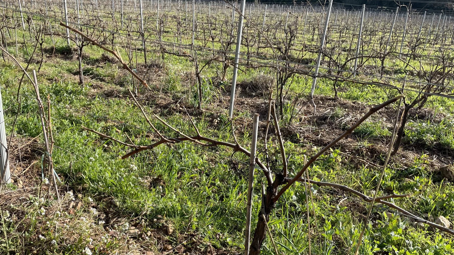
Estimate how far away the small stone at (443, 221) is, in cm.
281.4
